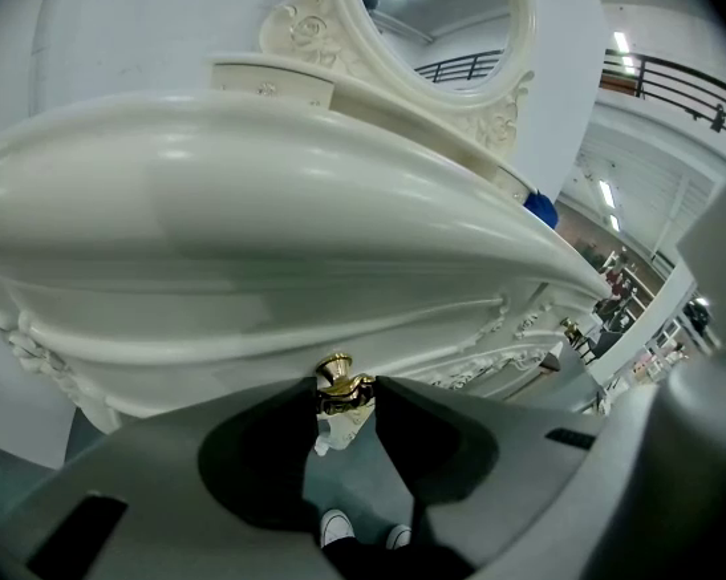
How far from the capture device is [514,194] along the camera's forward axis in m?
0.408

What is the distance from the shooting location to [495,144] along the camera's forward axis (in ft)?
1.373

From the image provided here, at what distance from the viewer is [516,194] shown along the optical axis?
0.409 metres

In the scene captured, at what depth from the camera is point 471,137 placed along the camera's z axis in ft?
1.308

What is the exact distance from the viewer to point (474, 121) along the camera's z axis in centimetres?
37.3

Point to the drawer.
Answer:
(256, 331)

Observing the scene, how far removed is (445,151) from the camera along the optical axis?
368 millimetres

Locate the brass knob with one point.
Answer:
(337, 378)

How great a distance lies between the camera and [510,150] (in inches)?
17.42
